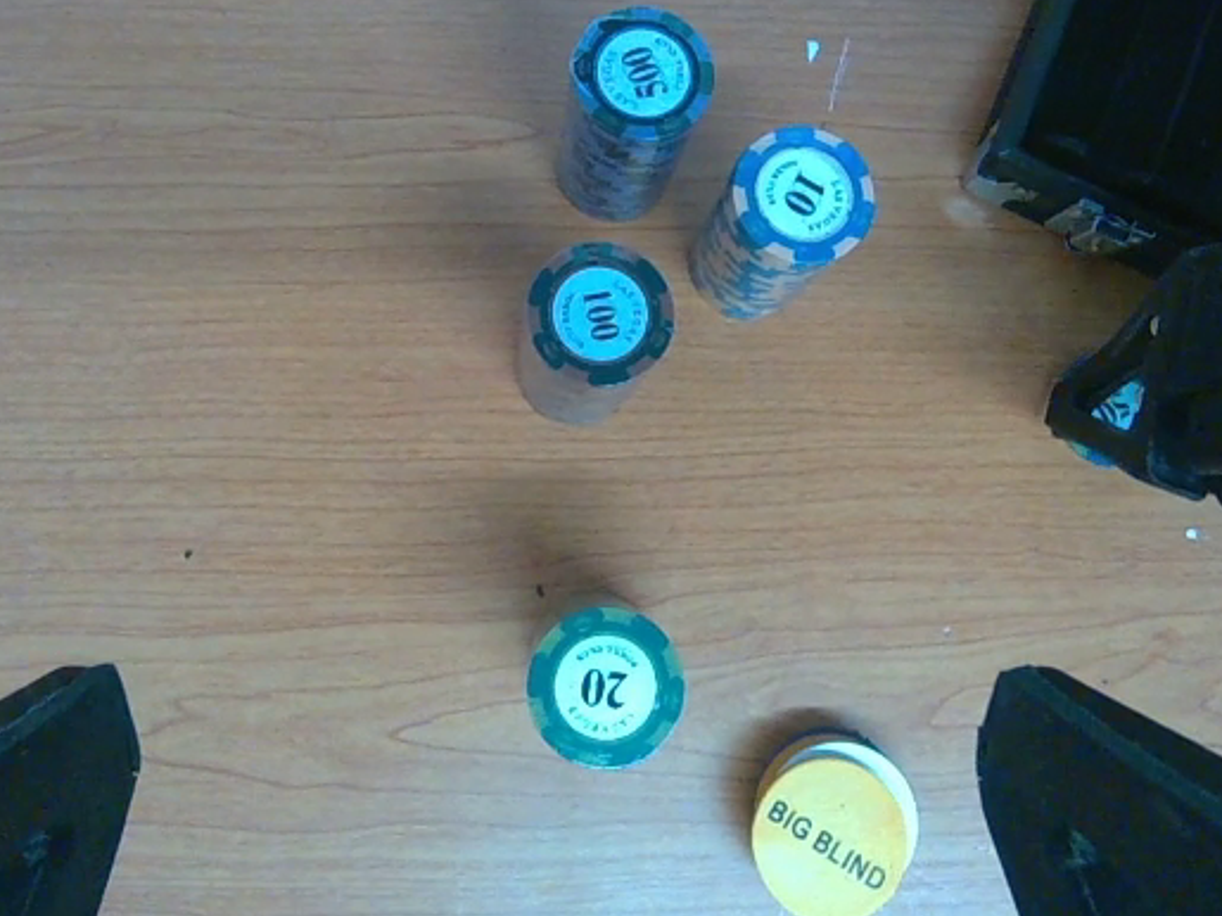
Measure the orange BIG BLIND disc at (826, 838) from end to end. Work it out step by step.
Real span ≈ 4.9 cm
Edges: (769, 781), (887, 899)
Span in the image = √((887 − 769)² + (899 − 781)²) = 167 px
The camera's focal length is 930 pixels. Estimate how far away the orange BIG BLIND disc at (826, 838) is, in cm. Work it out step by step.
Distance from the camera = focal length × real span ÷ span in the image = 930 × 4.9 ÷ 167 = 27.3 cm
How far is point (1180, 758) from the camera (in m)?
0.070
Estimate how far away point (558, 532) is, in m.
0.306
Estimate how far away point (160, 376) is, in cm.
30.6
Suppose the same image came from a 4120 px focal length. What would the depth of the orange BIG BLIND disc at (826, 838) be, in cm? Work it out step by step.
Distance from the camera = focal length × real span ÷ span in the image = 4120 × 4.9 ÷ 167 = 120.9 cm
